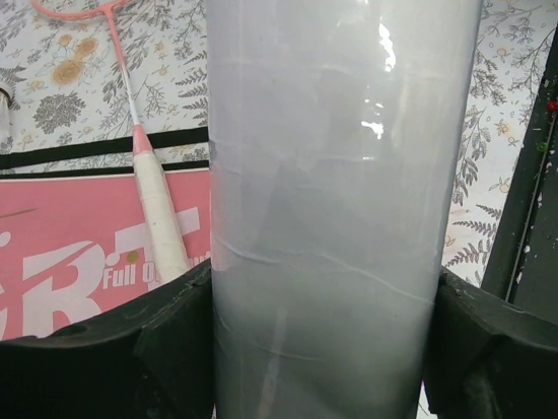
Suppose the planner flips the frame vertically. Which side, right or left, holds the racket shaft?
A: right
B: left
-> B
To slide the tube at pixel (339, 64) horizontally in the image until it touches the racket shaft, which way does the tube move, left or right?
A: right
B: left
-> B
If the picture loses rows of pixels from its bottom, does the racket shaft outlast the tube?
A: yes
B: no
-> B
